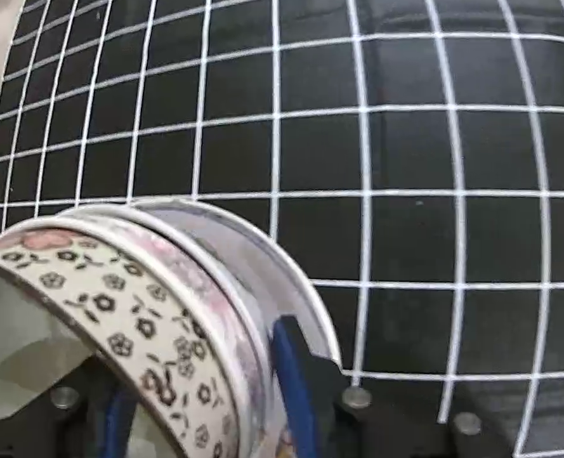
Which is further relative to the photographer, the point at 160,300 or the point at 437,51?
the point at 437,51

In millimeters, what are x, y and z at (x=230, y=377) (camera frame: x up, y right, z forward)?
(-36, -11, 89)

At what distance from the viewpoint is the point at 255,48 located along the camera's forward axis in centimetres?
23.0

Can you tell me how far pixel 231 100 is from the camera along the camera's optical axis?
0.230 m

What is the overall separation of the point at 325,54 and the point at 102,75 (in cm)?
17.6

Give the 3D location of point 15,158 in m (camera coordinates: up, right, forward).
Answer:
(0.066, -0.240, 0.289)

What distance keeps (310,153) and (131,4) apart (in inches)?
8.15

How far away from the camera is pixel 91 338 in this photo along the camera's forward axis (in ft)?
0.217

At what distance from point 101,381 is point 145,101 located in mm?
220

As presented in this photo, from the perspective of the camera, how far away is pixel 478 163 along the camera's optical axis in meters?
0.186

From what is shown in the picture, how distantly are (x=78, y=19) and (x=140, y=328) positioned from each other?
1.121 ft

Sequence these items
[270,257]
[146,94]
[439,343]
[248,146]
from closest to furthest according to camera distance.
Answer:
[270,257] → [439,343] → [248,146] → [146,94]

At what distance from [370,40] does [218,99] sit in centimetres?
10.2

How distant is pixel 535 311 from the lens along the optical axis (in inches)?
6.67

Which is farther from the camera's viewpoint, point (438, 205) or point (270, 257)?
point (438, 205)

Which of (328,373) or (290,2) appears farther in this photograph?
(290,2)

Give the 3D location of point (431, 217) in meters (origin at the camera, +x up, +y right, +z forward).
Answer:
(0.005, 0.078, 0.191)

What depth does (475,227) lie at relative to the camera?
18.4cm

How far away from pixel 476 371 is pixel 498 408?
1.05 inches

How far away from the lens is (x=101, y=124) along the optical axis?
0.260 meters

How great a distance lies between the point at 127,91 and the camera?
25.6cm

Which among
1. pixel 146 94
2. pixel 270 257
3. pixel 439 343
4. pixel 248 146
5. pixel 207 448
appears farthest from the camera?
pixel 146 94

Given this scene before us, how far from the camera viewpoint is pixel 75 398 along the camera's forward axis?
2.79 inches
